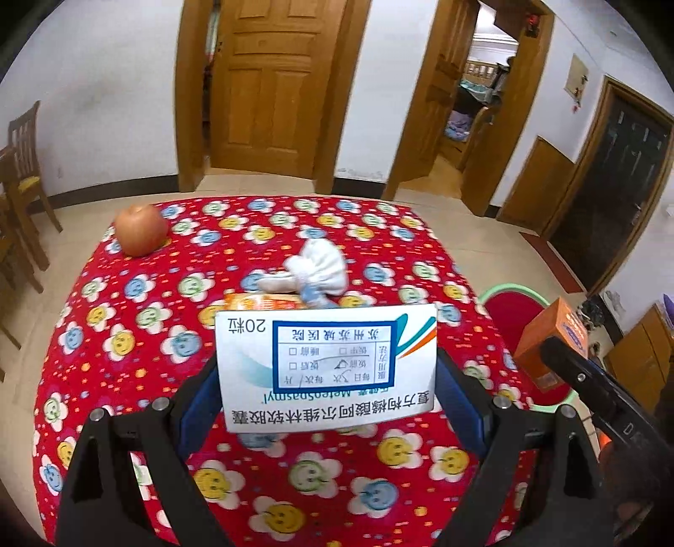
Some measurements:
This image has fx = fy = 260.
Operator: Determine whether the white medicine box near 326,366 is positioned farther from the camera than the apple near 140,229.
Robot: nope
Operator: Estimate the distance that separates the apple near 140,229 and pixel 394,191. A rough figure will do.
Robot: 164 centimetres
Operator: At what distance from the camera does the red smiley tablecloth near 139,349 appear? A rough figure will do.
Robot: 19 centimetres
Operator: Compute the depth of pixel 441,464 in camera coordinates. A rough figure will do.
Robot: 17 centimetres
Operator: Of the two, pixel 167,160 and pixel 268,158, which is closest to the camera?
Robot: pixel 167,160
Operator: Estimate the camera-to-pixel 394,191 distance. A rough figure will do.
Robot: 166 centimetres
